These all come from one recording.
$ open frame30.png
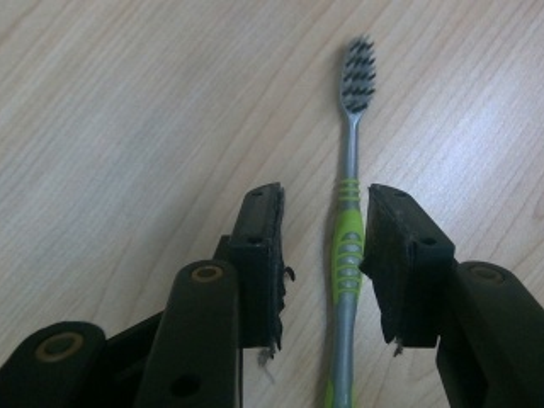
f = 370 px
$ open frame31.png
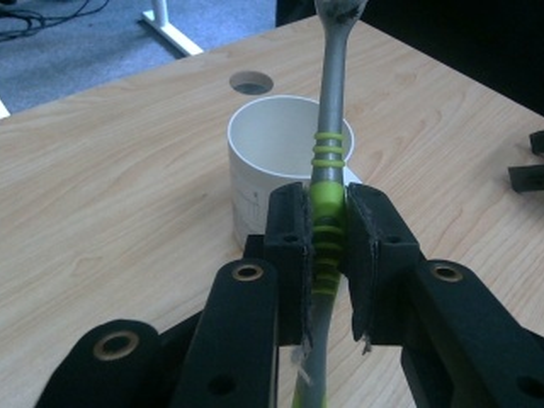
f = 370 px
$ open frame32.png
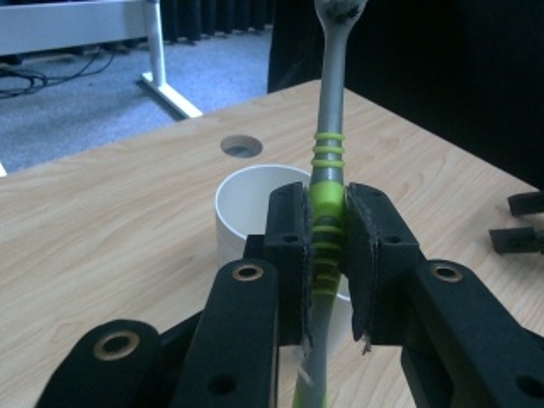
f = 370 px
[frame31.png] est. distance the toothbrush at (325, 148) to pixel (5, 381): 0.229m
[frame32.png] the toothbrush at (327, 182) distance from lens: 0.105m
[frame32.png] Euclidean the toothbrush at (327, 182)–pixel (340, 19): 0.055m
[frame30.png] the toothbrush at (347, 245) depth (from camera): 0.148m
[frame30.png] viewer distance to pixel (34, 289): 0.156m
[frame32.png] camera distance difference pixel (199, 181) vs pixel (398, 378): 0.137m
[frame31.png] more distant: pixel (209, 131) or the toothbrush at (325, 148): pixel (209, 131)
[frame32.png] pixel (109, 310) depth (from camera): 0.273m
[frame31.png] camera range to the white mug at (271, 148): 0.269m
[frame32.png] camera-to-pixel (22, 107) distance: 1.592m
